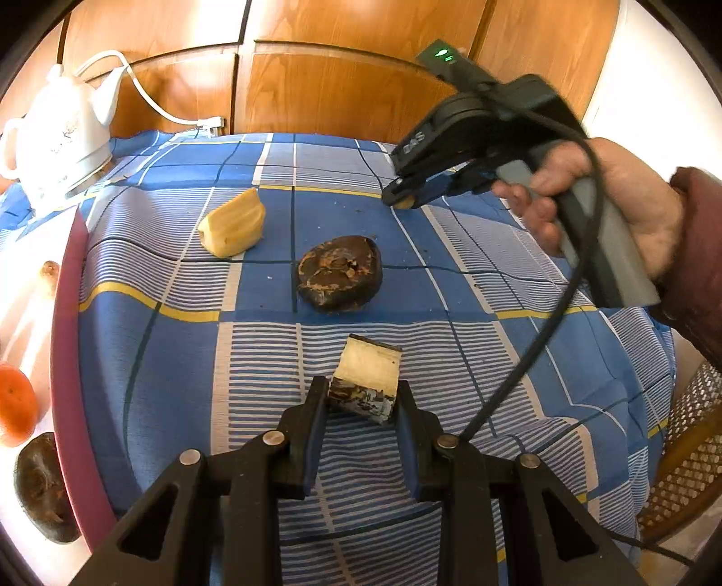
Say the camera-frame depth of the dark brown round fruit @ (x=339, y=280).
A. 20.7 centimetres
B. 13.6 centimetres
B
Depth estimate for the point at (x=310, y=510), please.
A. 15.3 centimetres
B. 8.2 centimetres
B
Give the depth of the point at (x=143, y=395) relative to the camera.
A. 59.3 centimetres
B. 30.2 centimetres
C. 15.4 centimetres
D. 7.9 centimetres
D
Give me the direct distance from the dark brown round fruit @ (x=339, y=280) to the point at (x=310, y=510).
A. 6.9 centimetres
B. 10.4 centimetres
B
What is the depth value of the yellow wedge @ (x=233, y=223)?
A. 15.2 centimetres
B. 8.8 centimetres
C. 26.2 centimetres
A
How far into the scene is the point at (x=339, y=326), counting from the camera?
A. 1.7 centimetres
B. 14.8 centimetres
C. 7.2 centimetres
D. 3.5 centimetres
B
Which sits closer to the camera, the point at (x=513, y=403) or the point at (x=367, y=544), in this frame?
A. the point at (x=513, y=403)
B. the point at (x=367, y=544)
B
